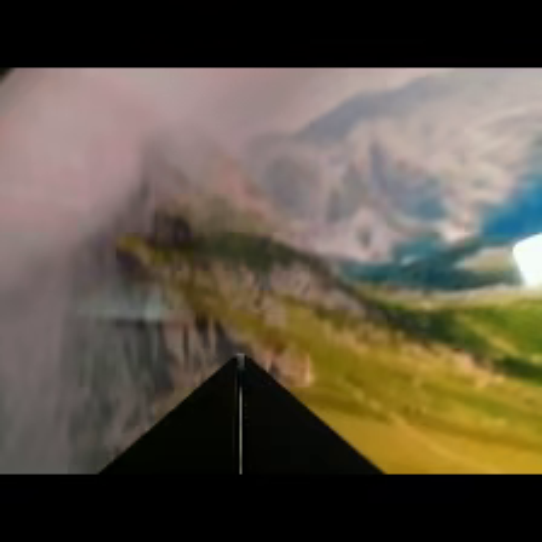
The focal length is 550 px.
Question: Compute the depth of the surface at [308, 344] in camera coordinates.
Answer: Maybe 52.2 centimeters.

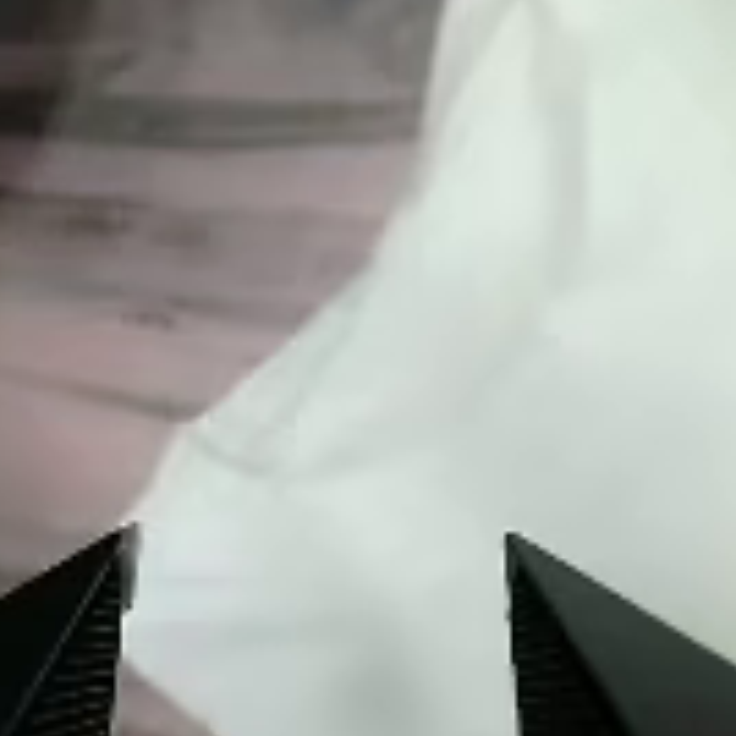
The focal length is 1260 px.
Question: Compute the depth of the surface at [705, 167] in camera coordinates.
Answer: Maybe 29.0 centimeters.

